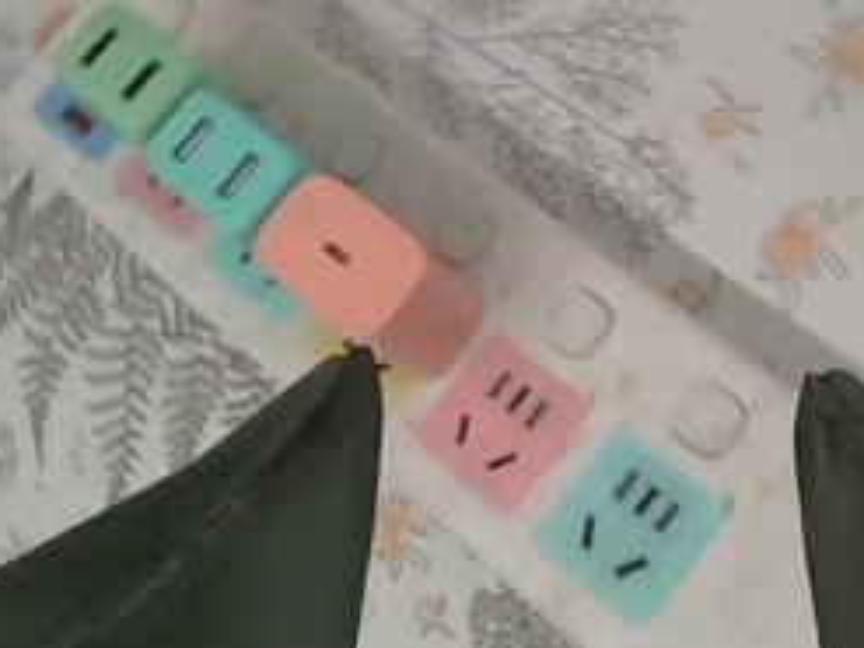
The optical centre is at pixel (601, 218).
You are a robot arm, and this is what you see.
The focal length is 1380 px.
Question: What translation vector, in inches, points from the camera to the plug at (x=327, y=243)? Axes: x right, y down, z forward.
Answer: (-2.5, 0.2, 12.7)

